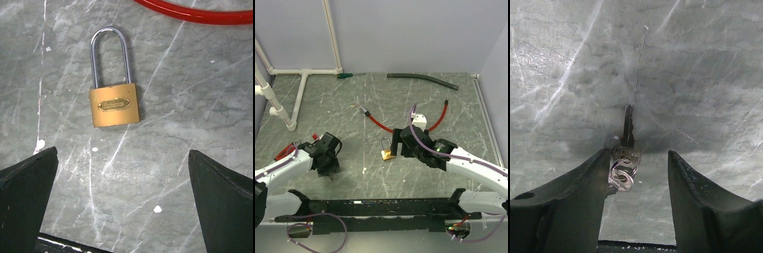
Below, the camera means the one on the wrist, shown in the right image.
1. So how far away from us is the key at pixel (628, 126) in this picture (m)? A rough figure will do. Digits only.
0.14
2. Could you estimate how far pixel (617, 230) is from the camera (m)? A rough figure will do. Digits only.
0.20
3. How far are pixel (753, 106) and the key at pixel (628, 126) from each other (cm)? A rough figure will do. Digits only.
8
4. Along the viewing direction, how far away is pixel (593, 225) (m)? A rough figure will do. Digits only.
0.11
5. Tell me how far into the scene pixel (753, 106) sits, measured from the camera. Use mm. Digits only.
138
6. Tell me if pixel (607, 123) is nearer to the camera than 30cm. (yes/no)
yes
